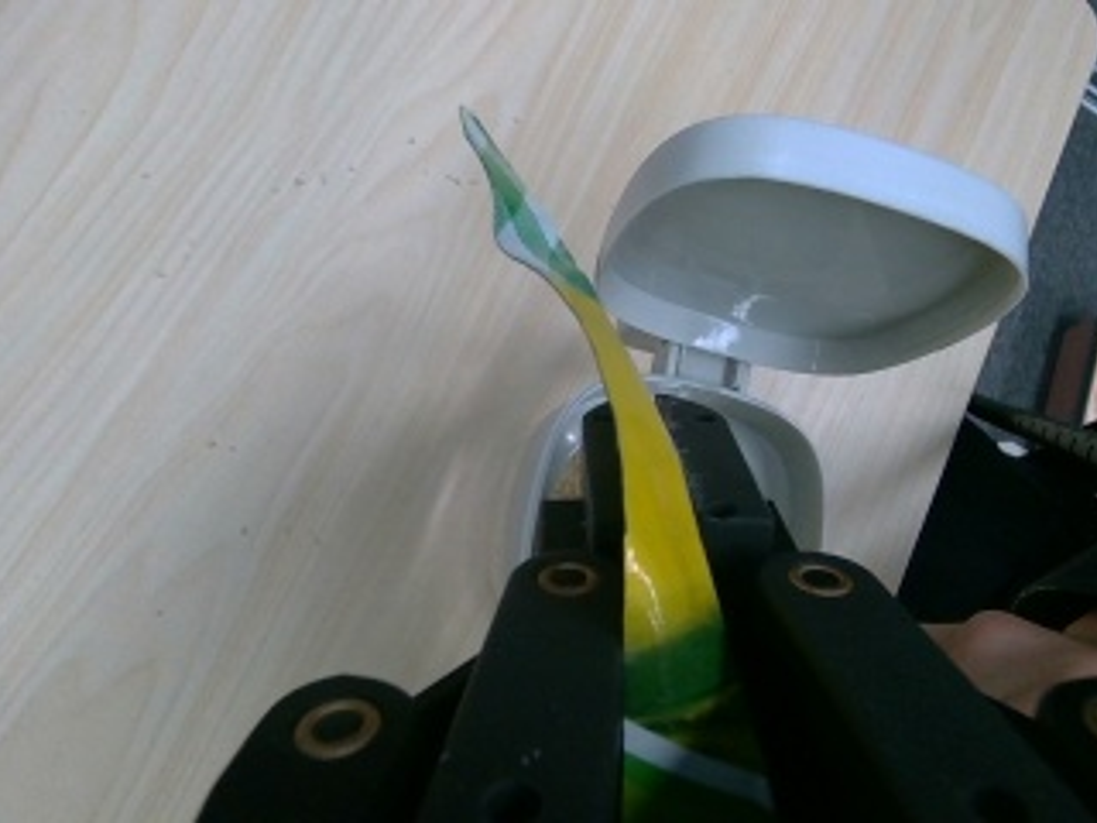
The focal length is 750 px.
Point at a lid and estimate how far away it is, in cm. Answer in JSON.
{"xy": [817, 252], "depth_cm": 14.4}
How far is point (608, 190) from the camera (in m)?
0.30
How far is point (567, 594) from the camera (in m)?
0.07
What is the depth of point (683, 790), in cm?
7.1
